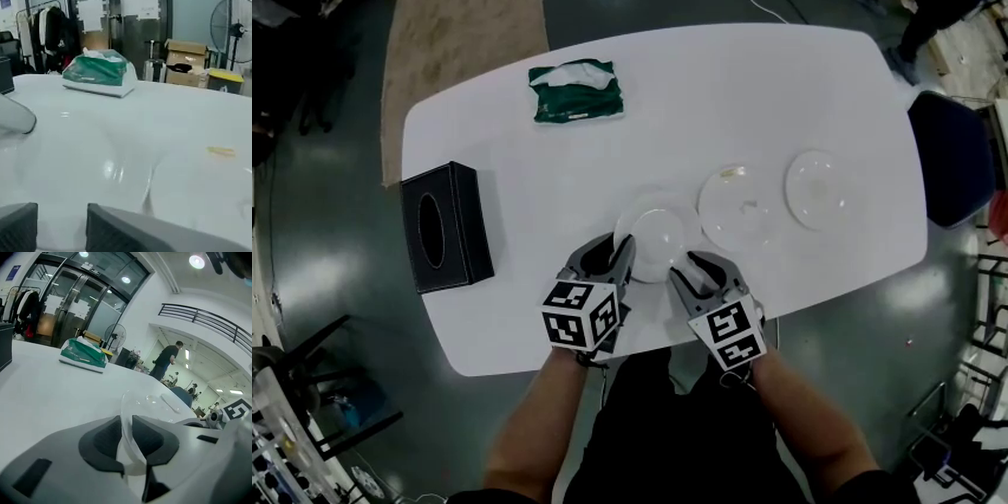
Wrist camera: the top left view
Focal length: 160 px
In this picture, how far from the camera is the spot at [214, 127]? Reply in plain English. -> The spot at [214, 127] has a depth from the camera of 0.264 m.
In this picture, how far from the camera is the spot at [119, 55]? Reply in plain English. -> The spot at [119, 55] has a depth from the camera of 0.372 m.
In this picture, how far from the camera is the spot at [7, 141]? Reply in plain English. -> The spot at [7, 141] has a depth from the camera of 0.128 m.
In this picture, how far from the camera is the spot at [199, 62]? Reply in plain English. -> The spot at [199, 62] has a depth from the camera of 2.144 m.
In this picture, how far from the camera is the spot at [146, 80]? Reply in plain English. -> The spot at [146, 80] has a depth from the camera of 2.123 m.
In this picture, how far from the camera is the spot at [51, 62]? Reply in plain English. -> The spot at [51, 62] has a depth from the camera of 2.679 m.
